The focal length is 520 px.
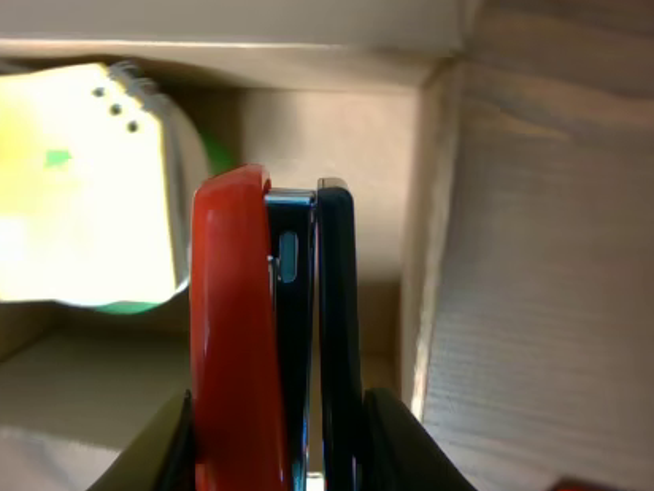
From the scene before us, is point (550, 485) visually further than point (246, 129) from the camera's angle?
Yes

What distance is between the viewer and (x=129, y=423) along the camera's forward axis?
19.7 cm

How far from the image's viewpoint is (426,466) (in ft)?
0.217

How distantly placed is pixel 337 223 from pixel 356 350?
0.065ft

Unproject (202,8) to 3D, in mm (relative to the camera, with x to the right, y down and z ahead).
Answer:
(-39, -73, 155)

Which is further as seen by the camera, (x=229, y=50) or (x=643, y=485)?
(x=643, y=485)

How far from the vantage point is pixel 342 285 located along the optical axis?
78mm

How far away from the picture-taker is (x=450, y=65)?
0.489 ft

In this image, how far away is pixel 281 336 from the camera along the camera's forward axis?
78mm

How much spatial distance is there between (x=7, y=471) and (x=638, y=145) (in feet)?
1.284

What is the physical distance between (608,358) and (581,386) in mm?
19

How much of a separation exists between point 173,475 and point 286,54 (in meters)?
0.126

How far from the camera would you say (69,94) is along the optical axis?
0.162 meters

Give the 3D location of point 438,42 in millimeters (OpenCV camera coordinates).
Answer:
(30, -56, 143)

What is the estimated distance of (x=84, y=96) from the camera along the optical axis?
0.161 metres

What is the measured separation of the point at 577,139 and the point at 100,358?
0.812 feet

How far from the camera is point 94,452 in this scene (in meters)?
0.183

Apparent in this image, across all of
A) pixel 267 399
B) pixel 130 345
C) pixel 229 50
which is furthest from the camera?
pixel 130 345

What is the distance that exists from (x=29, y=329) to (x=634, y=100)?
0.296 m

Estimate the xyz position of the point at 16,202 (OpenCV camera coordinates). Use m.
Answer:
(-0.107, -0.015, 0.170)

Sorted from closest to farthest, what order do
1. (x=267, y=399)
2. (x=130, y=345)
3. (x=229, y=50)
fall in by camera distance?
(x=267, y=399)
(x=229, y=50)
(x=130, y=345)

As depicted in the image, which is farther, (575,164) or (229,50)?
(575,164)

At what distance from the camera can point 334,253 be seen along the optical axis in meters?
0.078
